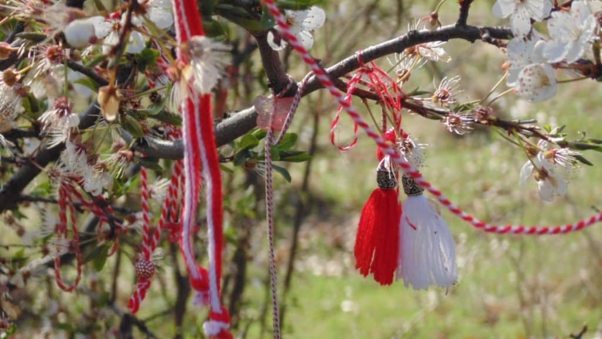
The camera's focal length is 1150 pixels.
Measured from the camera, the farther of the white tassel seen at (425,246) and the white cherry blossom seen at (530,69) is the white tassel.
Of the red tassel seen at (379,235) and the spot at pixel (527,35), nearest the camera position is the spot at pixel (527,35).
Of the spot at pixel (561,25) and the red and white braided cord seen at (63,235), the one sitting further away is the red and white braided cord seen at (63,235).
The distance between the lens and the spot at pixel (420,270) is 45.5 centimetres.
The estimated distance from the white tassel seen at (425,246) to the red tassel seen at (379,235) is 1.9 centimetres.
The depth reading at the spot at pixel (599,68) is 38.1 centimetres.
